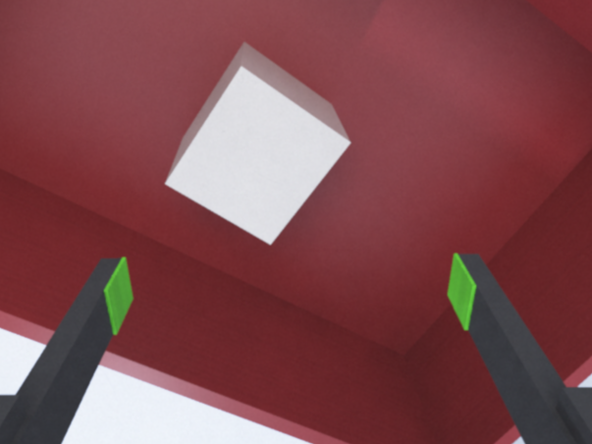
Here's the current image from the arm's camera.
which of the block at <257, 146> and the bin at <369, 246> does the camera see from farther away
The bin
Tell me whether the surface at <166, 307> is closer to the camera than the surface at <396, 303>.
Yes
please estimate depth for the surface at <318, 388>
Approx. 22.9 centimetres
